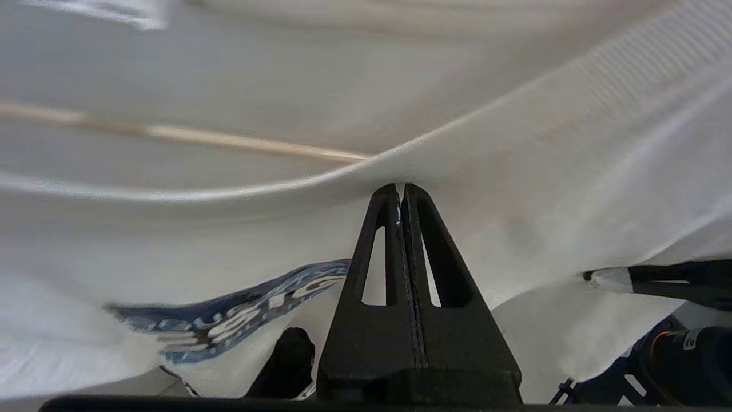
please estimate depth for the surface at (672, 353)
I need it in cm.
44.4 cm
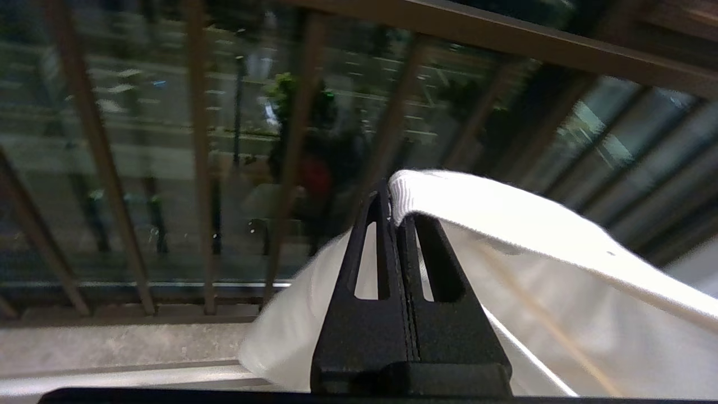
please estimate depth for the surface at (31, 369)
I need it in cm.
74.5 cm
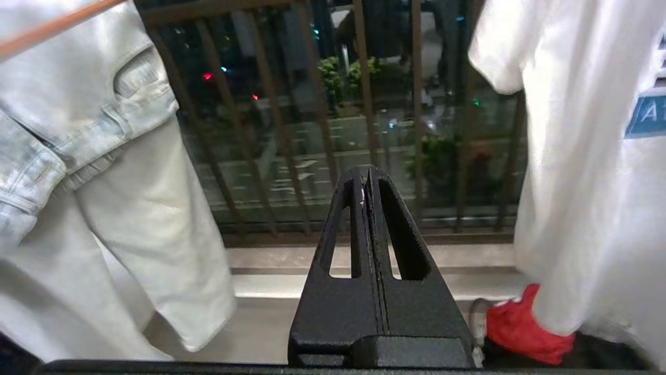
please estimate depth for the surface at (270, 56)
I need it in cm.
84.4 cm
